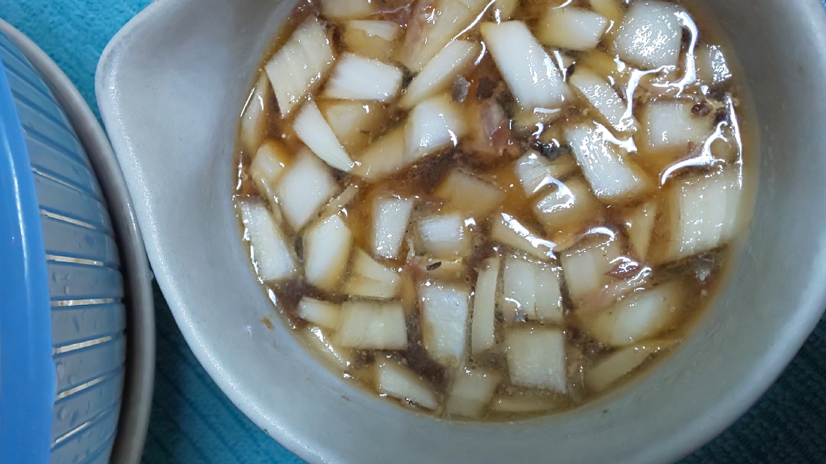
the chopped white onion piece @ 300,63 range from camera:
0.211m.
the chopped white onion piece @ 300,63 longest dimension:
0.022m.
